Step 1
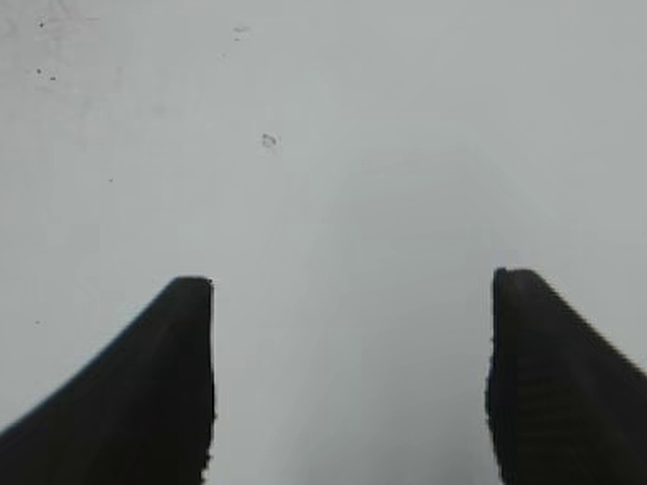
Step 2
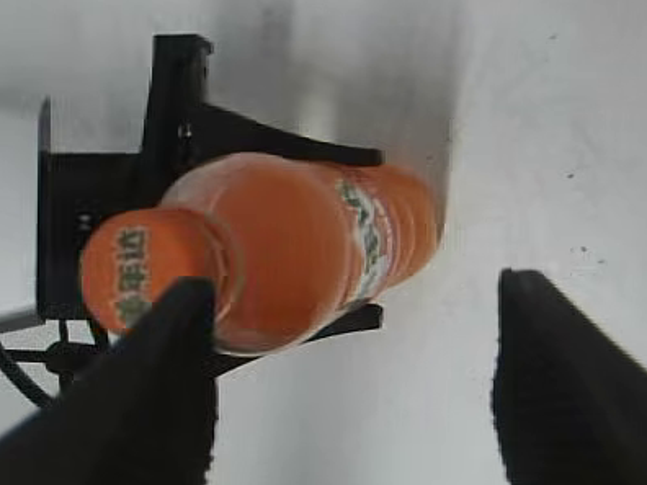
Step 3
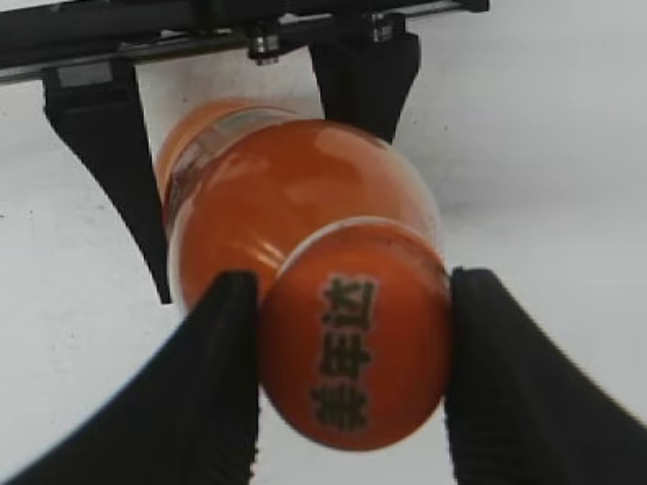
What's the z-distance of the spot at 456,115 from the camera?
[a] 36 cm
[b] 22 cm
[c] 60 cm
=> a
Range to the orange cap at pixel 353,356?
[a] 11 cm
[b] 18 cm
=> a
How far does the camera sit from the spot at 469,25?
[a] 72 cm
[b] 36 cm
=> b
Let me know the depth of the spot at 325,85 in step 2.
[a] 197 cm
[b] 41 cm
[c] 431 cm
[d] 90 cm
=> b
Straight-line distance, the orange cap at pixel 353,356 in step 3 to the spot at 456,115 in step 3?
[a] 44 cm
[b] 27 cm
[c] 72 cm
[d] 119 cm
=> b
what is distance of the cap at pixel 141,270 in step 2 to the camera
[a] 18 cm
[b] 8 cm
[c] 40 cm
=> a
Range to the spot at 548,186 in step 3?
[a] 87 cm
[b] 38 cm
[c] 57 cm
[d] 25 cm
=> b
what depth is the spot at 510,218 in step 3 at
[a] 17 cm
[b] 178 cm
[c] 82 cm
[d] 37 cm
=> d
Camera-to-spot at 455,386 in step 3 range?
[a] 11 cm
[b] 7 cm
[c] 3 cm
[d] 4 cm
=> a
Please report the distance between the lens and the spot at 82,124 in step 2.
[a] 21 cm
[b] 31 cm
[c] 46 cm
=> c
